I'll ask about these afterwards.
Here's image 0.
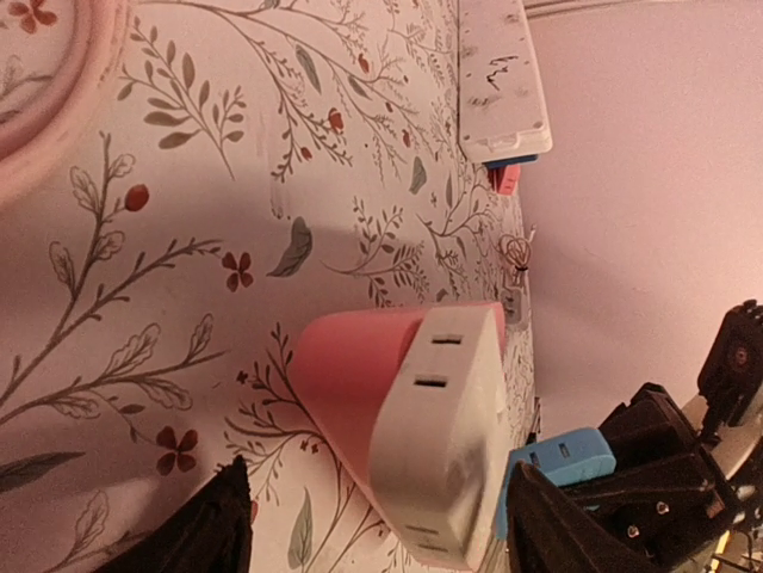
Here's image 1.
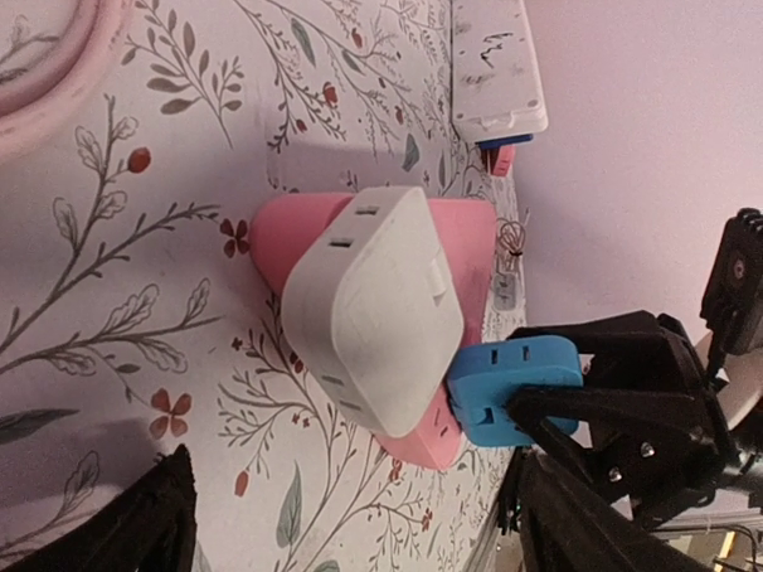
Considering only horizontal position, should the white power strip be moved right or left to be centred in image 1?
left
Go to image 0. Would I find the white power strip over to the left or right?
right
